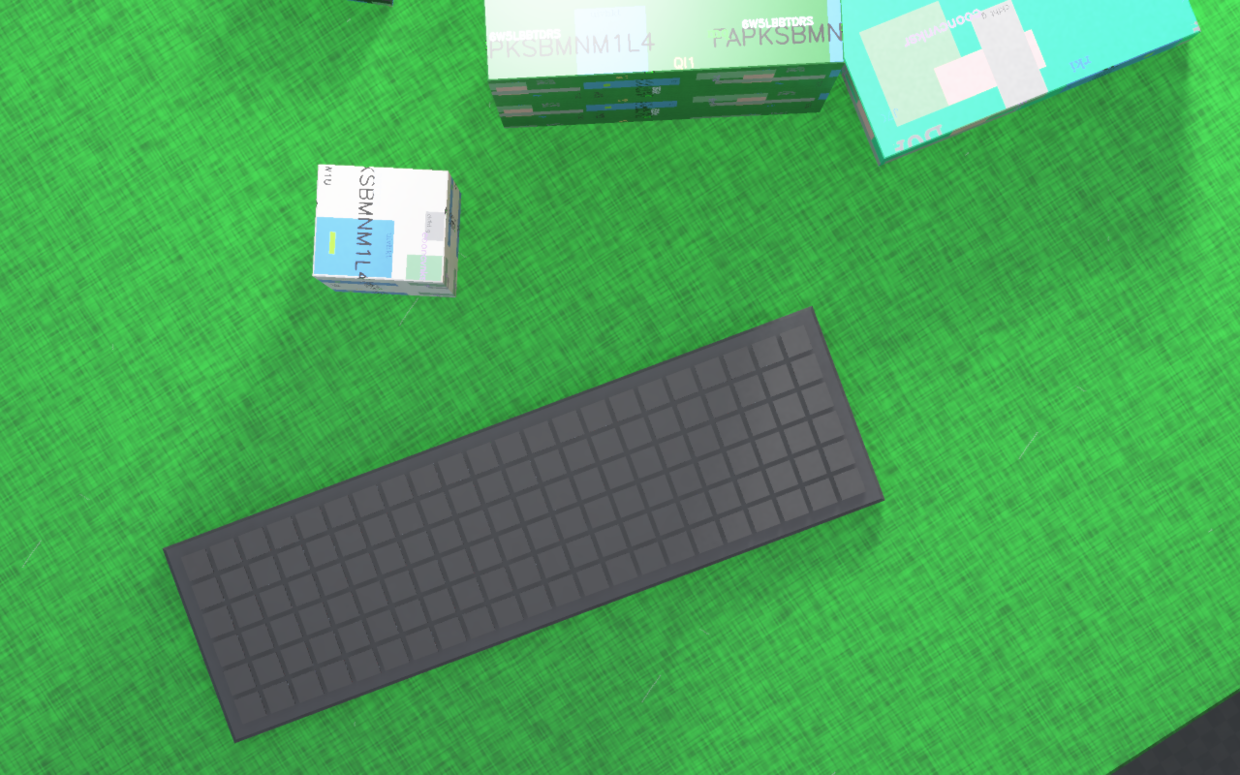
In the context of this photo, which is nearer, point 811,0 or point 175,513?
point 811,0

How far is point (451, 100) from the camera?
8.743ft

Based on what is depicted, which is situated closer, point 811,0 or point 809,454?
point 811,0

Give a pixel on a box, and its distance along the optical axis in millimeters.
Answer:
(387,231), 2470 millimeters

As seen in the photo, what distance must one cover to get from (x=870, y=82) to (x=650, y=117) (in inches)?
5.56

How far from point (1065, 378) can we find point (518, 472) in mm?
348

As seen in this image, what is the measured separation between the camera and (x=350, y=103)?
2665mm

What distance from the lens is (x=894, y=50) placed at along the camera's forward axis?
8.541 feet

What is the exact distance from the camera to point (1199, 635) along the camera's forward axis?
265.5 cm

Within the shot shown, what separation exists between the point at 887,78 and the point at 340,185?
1.183 ft

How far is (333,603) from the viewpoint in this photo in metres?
2.64

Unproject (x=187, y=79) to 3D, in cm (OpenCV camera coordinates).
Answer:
(-27.2, -19.4, 266.6)

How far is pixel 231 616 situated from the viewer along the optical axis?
2643mm

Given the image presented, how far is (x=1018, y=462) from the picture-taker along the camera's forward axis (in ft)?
8.72

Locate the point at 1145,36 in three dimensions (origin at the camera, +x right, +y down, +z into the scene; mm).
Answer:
(323, -216, 2603)

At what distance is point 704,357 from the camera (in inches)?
104.19

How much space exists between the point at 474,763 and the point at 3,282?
423 mm
